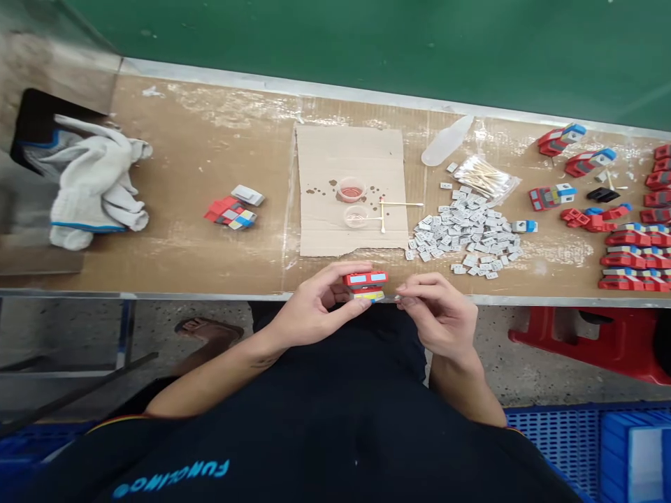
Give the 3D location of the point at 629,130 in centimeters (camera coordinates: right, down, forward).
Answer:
(52.7, -28.7, 33.2)

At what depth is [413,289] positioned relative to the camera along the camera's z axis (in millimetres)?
197

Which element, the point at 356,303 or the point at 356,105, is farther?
the point at 356,105

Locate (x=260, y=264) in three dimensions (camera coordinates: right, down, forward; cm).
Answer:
(-10.2, 2.4, 31.9)

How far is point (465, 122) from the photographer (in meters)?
0.241

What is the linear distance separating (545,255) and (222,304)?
117.6cm

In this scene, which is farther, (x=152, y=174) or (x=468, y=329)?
(x=152, y=174)

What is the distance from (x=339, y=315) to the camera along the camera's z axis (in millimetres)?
216

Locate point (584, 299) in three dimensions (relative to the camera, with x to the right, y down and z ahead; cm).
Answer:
(42.5, 11.0, 32.3)

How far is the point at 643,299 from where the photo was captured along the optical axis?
32.0 centimetres

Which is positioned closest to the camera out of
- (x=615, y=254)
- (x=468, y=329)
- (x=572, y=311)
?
(x=468, y=329)

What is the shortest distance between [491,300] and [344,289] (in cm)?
24.7

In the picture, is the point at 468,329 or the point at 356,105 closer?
the point at 468,329

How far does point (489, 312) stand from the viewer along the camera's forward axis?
105.9cm

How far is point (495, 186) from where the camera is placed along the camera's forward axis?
1.017ft

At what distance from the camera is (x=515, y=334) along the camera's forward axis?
3.344 feet

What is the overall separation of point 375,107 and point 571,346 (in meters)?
1.466

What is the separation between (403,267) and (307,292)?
0.158 m

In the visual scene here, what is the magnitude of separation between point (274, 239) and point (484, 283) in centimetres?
33.2

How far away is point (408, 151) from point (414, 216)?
136mm

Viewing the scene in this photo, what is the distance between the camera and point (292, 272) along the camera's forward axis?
31.8 centimetres

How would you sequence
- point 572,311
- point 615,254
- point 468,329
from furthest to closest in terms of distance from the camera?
point 572,311
point 615,254
point 468,329

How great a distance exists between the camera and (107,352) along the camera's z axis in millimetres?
1021
